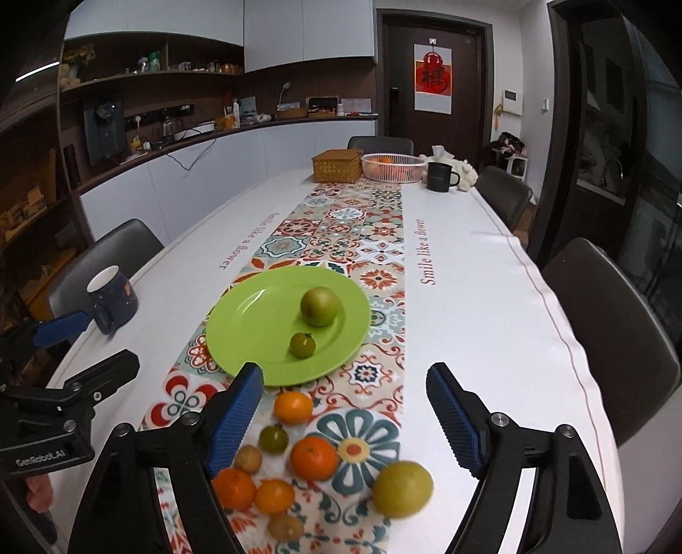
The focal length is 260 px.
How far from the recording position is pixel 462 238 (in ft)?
1.791

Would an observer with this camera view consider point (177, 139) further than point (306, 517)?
Yes

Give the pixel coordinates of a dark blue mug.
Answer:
[113, 294]

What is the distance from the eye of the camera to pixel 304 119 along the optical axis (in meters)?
1.689

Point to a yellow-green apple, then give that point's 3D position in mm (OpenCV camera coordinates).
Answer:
(403,488), at (43, 142, 149)

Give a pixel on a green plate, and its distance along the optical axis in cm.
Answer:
(256,328), 34.0 cm

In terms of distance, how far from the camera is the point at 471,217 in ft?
2.142

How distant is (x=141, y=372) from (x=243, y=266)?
10.67 inches

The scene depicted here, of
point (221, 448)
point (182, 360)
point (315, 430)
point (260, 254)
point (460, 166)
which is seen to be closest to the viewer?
point (221, 448)

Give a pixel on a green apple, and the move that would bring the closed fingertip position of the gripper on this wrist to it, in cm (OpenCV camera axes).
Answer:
[321, 306], offset (-3.0, -2.0, 19.4)

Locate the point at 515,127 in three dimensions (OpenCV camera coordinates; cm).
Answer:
(146.8, -142.8, 156.6)

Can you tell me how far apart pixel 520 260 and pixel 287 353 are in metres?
0.501

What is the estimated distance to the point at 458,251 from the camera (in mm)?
500

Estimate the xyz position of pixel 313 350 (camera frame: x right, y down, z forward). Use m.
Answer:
(-0.036, 0.065, 0.293)

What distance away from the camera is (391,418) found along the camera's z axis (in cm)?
24.2

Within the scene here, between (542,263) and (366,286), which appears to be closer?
(366,286)

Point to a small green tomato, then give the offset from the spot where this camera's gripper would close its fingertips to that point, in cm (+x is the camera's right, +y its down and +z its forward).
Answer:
[301,344], offset (-4.9, 2.0, 15.8)

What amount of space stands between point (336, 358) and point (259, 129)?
204.4 cm

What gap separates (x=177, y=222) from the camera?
3.658 ft

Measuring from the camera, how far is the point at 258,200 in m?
0.791

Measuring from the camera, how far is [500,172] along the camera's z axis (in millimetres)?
740

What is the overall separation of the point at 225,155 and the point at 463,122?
1.990 m
